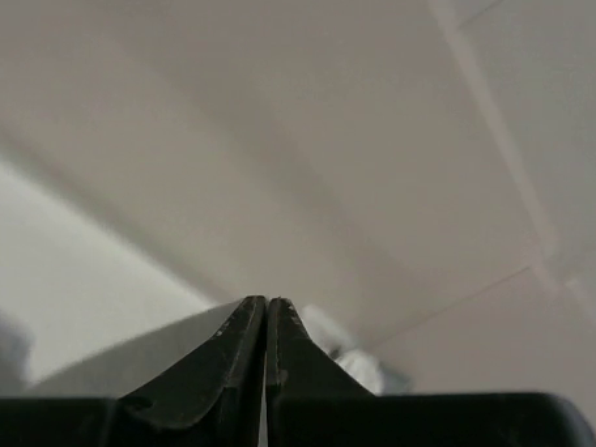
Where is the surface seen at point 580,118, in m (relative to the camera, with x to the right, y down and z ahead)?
(0.411, -0.152, 0.758)

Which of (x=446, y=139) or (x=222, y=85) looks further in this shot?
(x=446, y=139)

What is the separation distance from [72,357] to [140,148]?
0.288 metres

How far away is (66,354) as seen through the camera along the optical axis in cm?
54.4

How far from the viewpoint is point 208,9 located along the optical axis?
57.9cm

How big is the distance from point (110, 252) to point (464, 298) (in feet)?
2.280

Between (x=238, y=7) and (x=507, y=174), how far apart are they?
48.9 centimetres

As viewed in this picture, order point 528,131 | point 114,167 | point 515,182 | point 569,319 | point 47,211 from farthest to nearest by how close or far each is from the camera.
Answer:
point 569,319, point 515,182, point 528,131, point 114,167, point 47,211

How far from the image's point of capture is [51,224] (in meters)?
0.637

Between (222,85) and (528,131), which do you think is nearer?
(222,85)

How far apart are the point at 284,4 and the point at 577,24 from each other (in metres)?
0.374

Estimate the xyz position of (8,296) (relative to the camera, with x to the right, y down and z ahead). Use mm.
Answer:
(-306, 77, 522)

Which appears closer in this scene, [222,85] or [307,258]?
[222,85]

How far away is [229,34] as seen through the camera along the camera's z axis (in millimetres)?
600

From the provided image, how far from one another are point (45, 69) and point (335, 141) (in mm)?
378

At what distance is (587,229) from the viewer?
931 mm

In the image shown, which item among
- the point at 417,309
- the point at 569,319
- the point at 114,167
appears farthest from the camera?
the point at 417,309

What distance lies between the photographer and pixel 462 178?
80.8 cm

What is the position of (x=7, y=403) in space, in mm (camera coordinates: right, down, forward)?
(-19, 12, 33)

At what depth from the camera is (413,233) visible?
2.885 ft

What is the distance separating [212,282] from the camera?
0.887 metres

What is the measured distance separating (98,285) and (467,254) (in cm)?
63.6

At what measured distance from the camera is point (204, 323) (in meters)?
0.816
